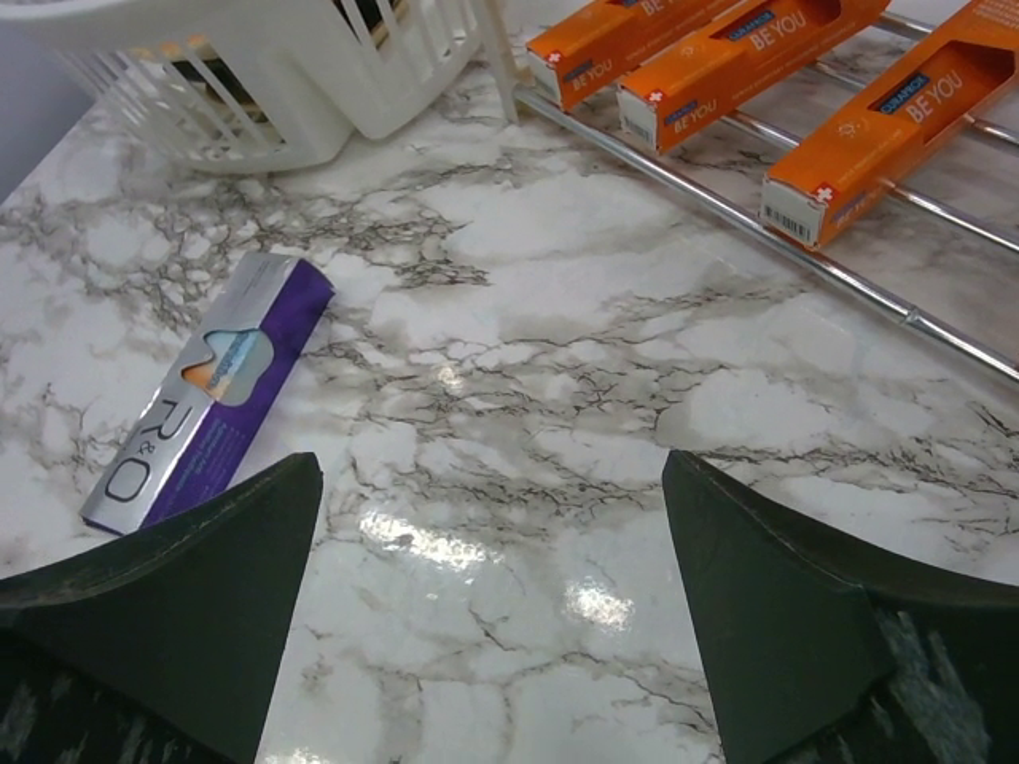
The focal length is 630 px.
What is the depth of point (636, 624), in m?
0.271
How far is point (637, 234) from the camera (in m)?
0.376
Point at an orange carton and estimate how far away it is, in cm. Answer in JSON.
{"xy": [960, 70], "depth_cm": 30.1}
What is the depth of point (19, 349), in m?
0.486
